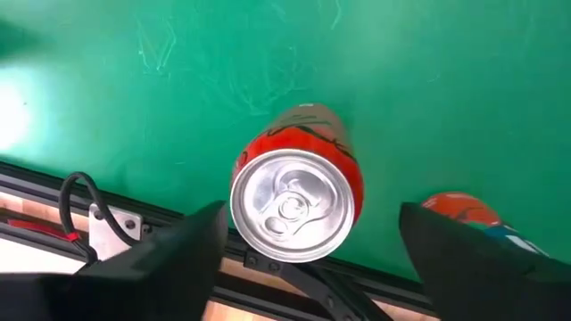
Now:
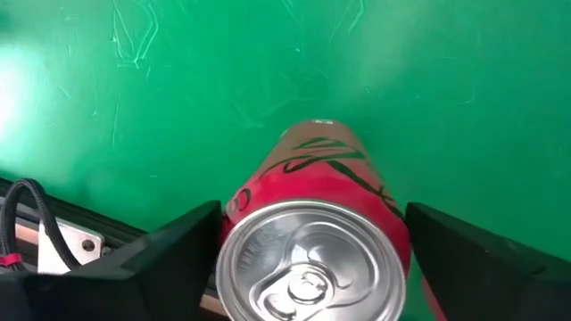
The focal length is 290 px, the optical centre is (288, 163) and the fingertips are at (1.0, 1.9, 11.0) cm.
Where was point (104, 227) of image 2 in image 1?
[142, 209]
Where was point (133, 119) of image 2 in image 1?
[159, 118]
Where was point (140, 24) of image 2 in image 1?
[159, 37]
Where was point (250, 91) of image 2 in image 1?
[254, 85]
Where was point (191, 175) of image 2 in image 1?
[210, 159]
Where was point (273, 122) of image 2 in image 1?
[275, 109]
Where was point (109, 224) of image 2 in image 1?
[145, 207]
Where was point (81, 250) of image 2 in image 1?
[125, 228]
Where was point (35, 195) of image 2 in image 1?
[87, 184]
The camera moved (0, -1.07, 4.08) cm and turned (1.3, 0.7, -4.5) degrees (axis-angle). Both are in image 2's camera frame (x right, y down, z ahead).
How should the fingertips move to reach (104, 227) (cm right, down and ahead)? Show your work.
Same point in image 1: (142, 209)
Lens distortion: small
Without the rotation = (142, 209) rotated by (-1.3, -0.7, 4.5) degrees = (134, 204)
Shift in x = 134 - 104 = 30 px
Pixels from centre = 134 - 288 = -154 px
Depth = (focal length * move right - pixels from centre * move ahead) / shift = (290 * 0 - (-154) * 4.08) / 30 = (0 - (-628.32)) / 30 = 628.32 / 30 = 20.9 cm
Right of the camera ~ -13.4 cm
Down from the camera ~ 4.7 cm
Offset = (right, down, depth) - fingertips = (-13.4, 4.7, 20.9) - (1.0, 1.9, 11.0) = (-14.4, 2.8, 9.9) cm
Is that point where the fingertips would close? no
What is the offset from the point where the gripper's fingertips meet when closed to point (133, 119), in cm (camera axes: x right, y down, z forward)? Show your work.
Same point in image 1: (159, 118)
Lens distortion: small
Without the rotation = (159, 118) rotated by (-1.3, -0.7, 4.5) degrees = (159, 114)
Shift in x = 159 - 133 = 26 px
Pixels from centre = 159 - 288 = -129 px
Depth = (focal length * move right - pixels from centre * move ahead) / shift = (290 * 0 - (-129) * 4.08) / 26 = (0 - (-526.32)) / 26 = 526.32 / 26 = 20.2 cm
Right of the camera = (x - centre x) * depth / focal length = (133 - 288) * 20.2 / 290 = -10.8 cm
Down from the camera = (y - centre y) * depth / focal length = (119 - 163) * 20.2 / 290 = -3.1 cm
Offset = (right, down, depth) - fingertips = (-10.8, -3.1, 20.2) - (1.0, 1.9, 11.0) = (-11.8, -5.0, 9.2) cm
Is that point where the fingertips would close? no
